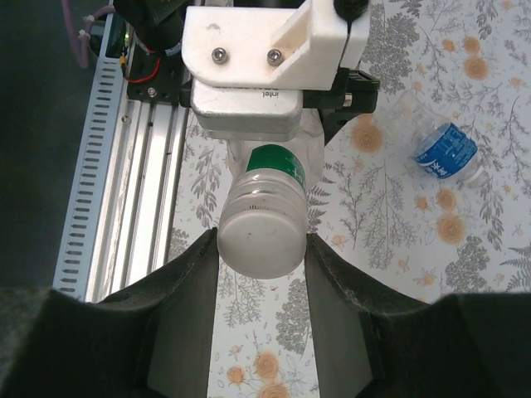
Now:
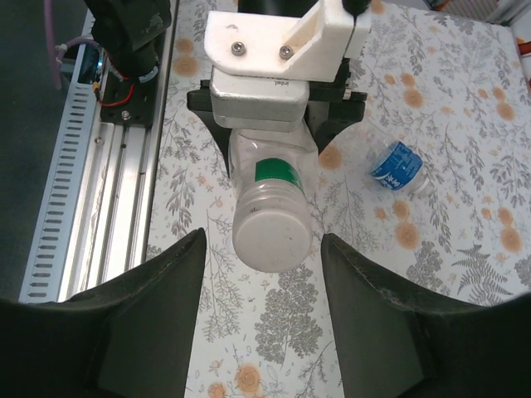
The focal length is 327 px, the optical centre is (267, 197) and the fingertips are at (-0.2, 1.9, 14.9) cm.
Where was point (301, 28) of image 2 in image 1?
[291, 29]
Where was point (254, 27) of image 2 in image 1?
[238, 26]
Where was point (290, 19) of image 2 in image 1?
[282, 12]
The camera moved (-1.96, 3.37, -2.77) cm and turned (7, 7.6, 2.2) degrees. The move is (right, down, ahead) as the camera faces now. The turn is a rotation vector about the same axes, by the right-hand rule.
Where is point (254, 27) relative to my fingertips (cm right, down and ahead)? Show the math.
In image 1: (238, 26)
Lens distortion: small
Corrected for the turn = (238, 26) rotated by (-7, -7.6, -2.2) degrees = (191, 73)
Shift in x = 191 − 254 = -63 px
Pixels from centre = 191 − 267 = -76 px
Depth = (focal length × move right − pixels from centre × move ahead) ÷ shift = (327 × (-1.96) − (-76) × (-2.77)) ÷ (-63) = (-640.92 − 210.52) ÷ (-63) = -851.44 ÷ (-63) = 13.5 cm
Right of the camera = (x − centre x) × depth ÷ focal length = (254 − 267) × 13.5 ÷ 327 = -0.5 cm
Down from the camera = (y − centre y) × depth ÷ focal length = (27 − 197) × 13.5 ÷ 327 = -7.0 cm
From the fingertips = (right, down, depth) − fingertips = (-0.5, -7.0, 13.5) − (-0.2, 1.9, 14.9) = (-0.3, -8.9, -1.4) cm
Between the fingers? no
